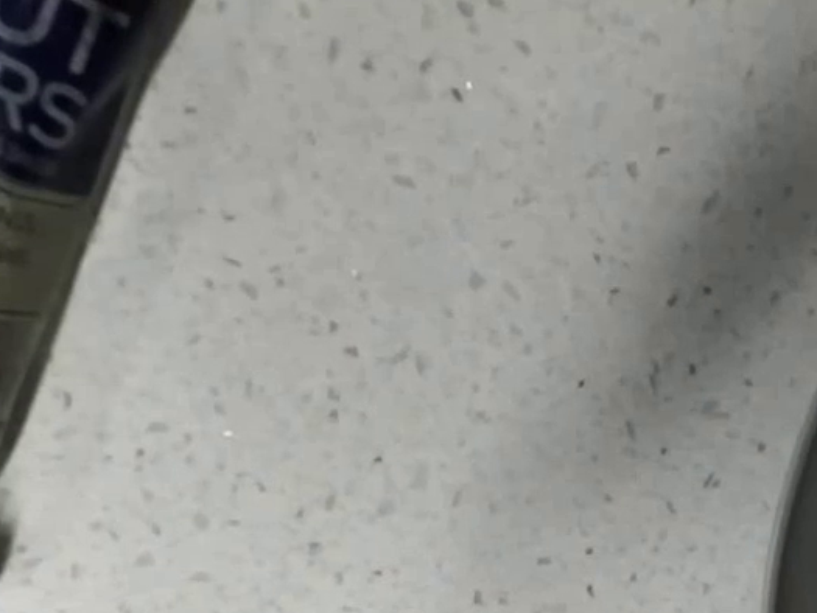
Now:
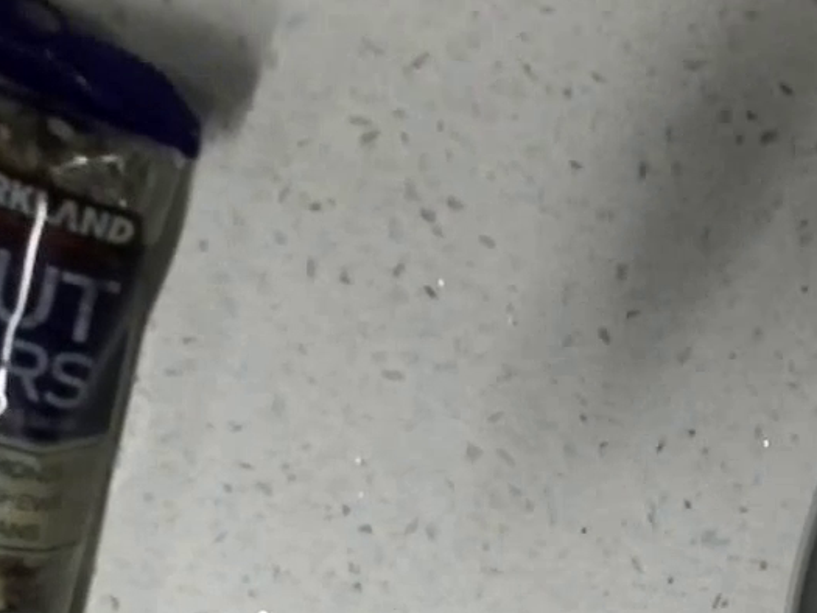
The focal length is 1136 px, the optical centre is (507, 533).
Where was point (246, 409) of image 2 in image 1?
[242, 198]
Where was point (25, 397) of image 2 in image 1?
[7, 125]
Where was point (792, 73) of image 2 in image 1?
out of view
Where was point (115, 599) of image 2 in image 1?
[69, 395]
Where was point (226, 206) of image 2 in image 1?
out of view
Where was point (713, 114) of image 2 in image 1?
out of view
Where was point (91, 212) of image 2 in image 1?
out of view
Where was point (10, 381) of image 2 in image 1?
out of view
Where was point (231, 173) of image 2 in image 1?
out of view
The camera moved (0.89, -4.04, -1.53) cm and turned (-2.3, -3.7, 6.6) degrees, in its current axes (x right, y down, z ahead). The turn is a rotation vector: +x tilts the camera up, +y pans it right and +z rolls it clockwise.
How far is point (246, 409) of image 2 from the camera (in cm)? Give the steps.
Same point in image 1: (242, 198)
Lens distortion: small
With the camera's turn undone = (242, 198) rotated by (2.3, 3.7, -6.6) degrees = (276, 182)
Parallax in y = 182 − 409 = -227 px
Pixels from centre = 182 − 533 = -351 px
Depth = (focal length × move down − pixels from centre × move ahead) ÷ parallax = (1136 × (-4.04) − (-351) × (-1.53)) ÷ (-227) = (-4589.44 − 537.03) ÷ (-227) = -5126.47 ÷ (-227) = 22.6 cm
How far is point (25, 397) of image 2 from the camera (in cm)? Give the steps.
Same point in image 1: (7, 125)
Lens distortion: small
With the camera's turn undone = (7, 125) rotated by (2.3, 3.7, -6.6) degrees = (41, 140)
Parallax in y = 140 − 397 = -257 px
Pixels from centre = 140 − 533 = -393 px
Depth = (focal length × move down − pixels from centre × move ahead) ÷ parallax = (1136 × (-4.04) − (-393) × (-1.53)) ÷ (-257) = (-4589.44 − 601.29) ÷ (-257) = -5190.73 ÷ (-257) = 20.2 cm
